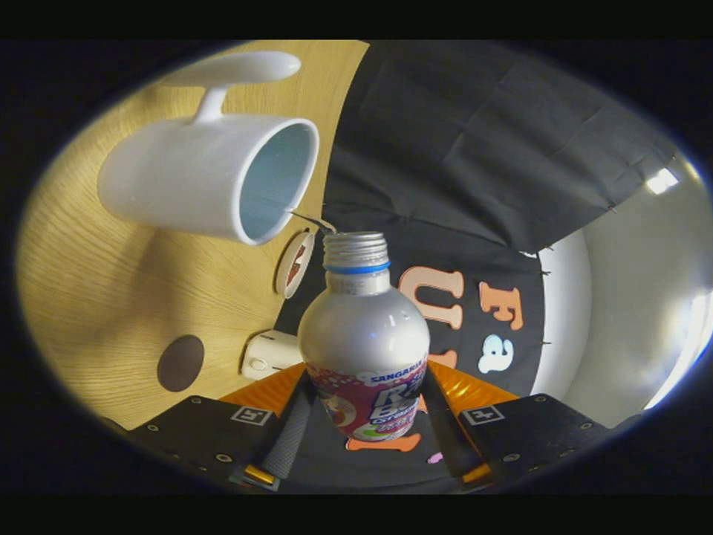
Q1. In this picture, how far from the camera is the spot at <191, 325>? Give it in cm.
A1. 21.4

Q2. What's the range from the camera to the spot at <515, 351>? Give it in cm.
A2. 90.5

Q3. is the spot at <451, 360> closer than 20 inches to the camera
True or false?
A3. False

